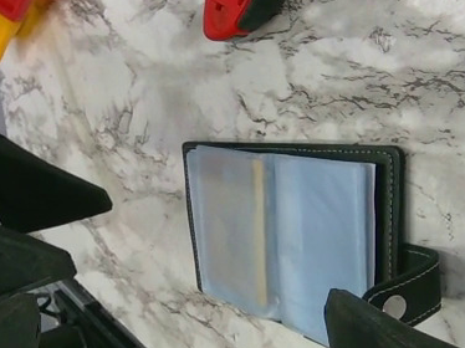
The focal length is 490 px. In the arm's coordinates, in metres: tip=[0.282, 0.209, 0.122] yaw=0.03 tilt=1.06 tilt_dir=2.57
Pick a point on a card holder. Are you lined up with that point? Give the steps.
Card holder: pixel (405, 290)
Where the gripper would land, going straight down: (384, 234)
Error right in the picture ~ 0.025 m
Error up in the picture ~ -0.010 m
Picture right, in the arm's axes = (cos(yaw), sin(yaw)) = (cos(0.03), sin(0.03)) = (1.000, 0.030)
Picture up, in the arm's axes = (-sin(yaw), cos(yaw)) = (-0.030, 1.000)
Move = error right * picture right + error up * picture up = 0.025 * (1.000, 0.030) + (-0.010) * (-0.030, 1.000) = (0.025, -0.009) m
New position = tip + move = (0.282, 0.209) + (0.025, -0.009) = (0.307, 0.200) m
Length of the move = sqrt(0.025**2 + (-0.009)**2) = 0.027 m
Lined up (within 0.02 m)? 0.027 >= 0.02, so no
